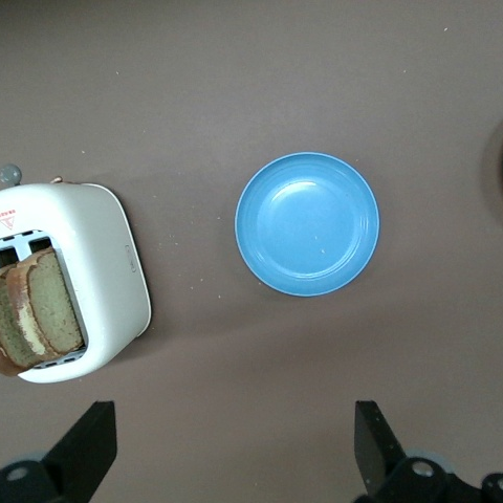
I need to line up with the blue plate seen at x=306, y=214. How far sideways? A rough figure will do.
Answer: right by 7 centimetres
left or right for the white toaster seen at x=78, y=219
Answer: left
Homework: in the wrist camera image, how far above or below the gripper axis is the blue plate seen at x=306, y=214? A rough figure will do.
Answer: up by 8 centimetres
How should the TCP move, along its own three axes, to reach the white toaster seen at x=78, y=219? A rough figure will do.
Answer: left by 19 centimetres, up by 8 centimetres, forward by 29 centimetres
